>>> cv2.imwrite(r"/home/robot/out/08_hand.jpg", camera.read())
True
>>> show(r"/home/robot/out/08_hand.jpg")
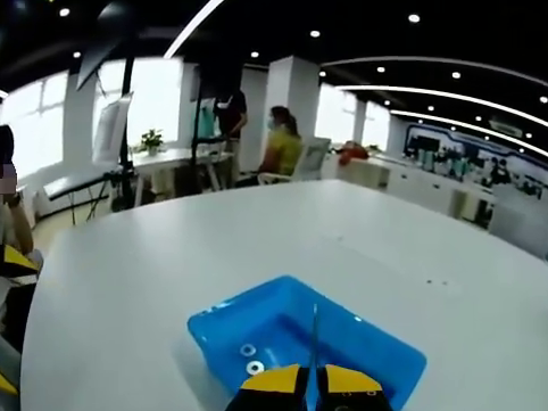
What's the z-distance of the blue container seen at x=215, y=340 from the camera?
about 188 mm
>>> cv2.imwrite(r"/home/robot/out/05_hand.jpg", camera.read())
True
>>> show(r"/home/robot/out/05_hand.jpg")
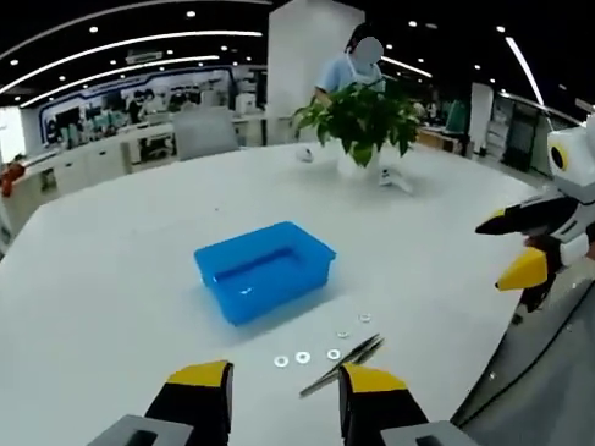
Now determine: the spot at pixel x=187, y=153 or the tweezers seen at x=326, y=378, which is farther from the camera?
the spot at pixel x=187, y=153
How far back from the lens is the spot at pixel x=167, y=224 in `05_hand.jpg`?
about 520 mm
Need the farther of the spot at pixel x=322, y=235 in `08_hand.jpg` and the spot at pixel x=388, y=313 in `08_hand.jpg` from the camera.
the spot at pixel x=322, y=235 in `08_hand.jpg`
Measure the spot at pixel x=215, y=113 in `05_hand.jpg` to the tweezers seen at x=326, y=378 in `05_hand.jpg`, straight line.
about 1824 mm
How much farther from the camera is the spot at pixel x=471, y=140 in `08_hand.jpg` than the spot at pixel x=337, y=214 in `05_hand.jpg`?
3268 mm
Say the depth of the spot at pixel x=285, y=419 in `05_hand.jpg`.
about 195 mm
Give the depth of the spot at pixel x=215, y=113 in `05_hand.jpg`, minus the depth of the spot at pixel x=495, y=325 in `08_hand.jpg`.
1460 mm
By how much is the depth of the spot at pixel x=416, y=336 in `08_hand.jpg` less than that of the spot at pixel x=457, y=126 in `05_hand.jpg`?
1293 mm
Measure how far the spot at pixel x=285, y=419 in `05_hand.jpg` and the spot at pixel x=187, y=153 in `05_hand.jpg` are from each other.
about 1675 mm
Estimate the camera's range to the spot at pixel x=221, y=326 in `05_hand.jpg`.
about 296 mm
